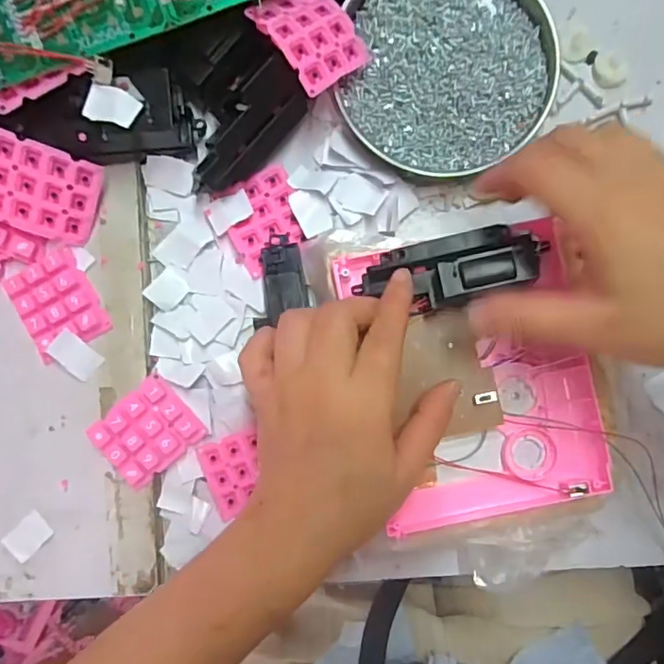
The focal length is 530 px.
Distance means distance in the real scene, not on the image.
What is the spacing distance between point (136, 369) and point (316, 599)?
0.746 ft

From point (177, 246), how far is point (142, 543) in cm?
19.2

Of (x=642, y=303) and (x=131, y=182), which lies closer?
(x=642, y=303)

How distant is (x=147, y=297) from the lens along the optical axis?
35.2 centimetres

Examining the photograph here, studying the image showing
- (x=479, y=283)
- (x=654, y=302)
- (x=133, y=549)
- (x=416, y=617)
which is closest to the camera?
(x=654, y=302)

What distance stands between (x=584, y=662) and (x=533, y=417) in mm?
209

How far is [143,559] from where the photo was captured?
13.03 inches

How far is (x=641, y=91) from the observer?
353 millimetres

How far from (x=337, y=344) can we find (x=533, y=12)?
255 mm

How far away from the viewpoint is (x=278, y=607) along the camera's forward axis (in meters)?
0.25

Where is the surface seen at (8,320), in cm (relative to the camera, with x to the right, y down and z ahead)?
(-20.4, -0.3, 35.5)

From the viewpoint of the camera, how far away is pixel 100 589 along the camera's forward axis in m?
0.33

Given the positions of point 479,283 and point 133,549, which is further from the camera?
point 133,549

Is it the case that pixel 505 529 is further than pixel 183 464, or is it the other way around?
pixel 183 464

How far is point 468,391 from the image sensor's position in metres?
0.30

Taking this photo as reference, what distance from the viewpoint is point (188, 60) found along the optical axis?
0.34 meters

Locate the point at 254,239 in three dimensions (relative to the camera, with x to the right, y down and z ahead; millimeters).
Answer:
(-47, -55, 352)

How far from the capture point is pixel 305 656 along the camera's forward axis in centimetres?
39.0

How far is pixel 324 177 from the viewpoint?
13.94 inches

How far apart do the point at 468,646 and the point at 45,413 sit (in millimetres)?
337

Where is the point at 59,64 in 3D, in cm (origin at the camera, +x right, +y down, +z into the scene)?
(-14.7, -14.1, 32.2)

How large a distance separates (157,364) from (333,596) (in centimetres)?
22.7

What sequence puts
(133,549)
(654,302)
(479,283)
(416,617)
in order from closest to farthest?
1. (654,302)
2. (479,283)
3. (133,549)
4. (416,617)
